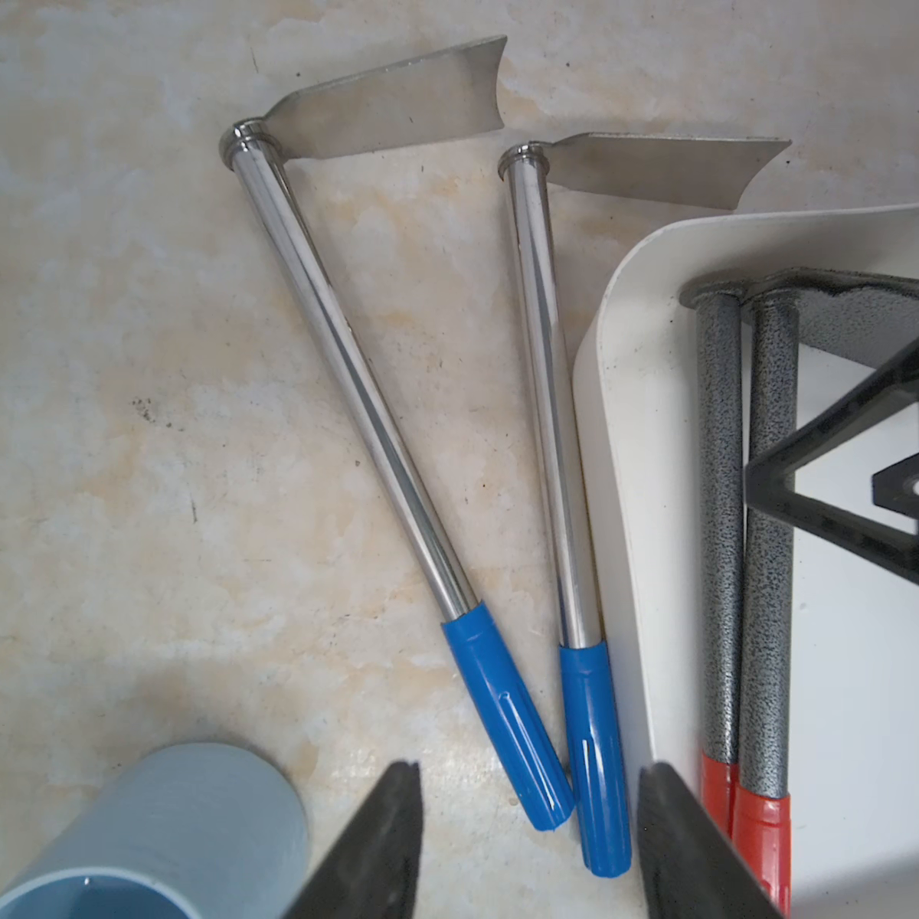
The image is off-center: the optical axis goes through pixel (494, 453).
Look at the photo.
Give the 3D coordinates of the blade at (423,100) relative to the camera origin, in centimeters, with the axis convention x forward, y right, z down.
Answer:
25.0, -4.1, -17.0
Suppose the camera sits at the origin with axes x forward, y right, z down. Where, in centimeters, is the speckled rough-coated shaft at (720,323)?
Answer:
25.5, 10.5, -7.0
